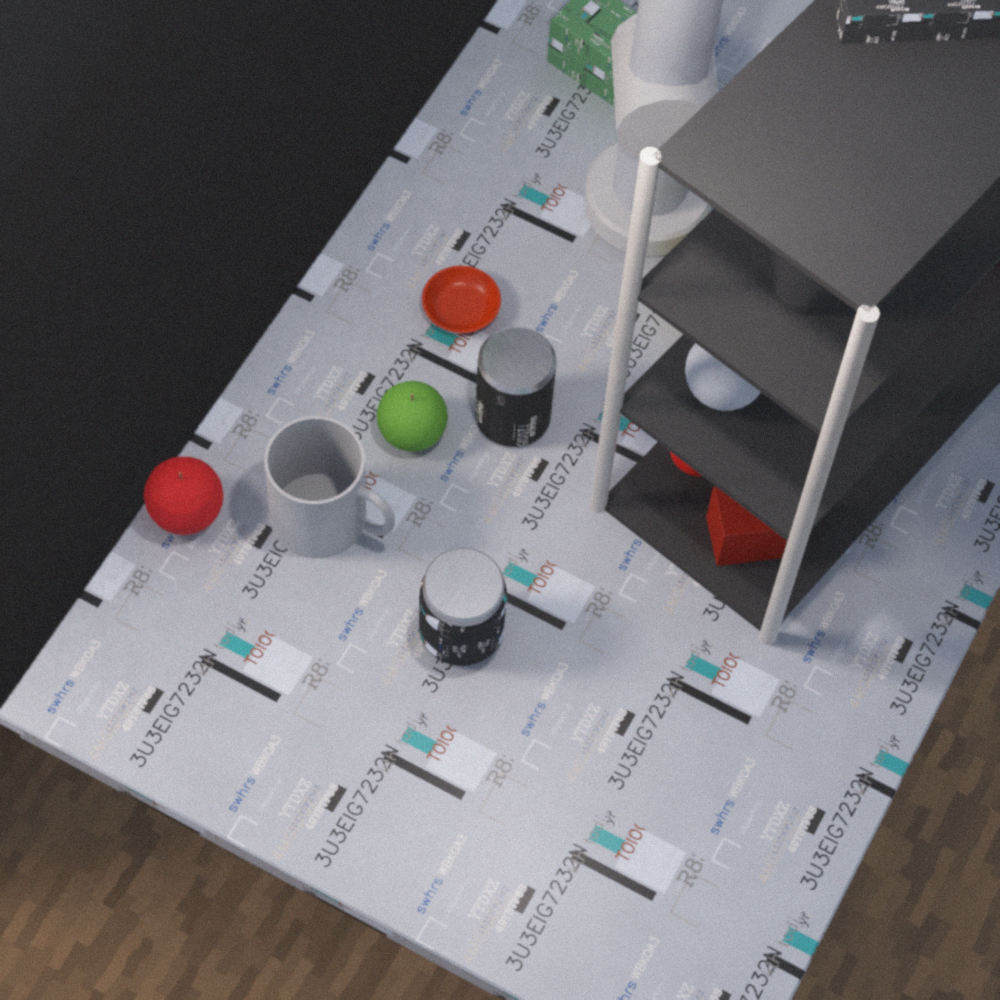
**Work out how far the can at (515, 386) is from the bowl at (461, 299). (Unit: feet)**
0.7

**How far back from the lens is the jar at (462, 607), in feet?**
7.3

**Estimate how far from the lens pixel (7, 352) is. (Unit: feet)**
8.8

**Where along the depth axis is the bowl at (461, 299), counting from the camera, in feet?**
8.2

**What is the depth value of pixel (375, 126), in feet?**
11.3

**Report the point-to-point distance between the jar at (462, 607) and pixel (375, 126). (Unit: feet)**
4.5

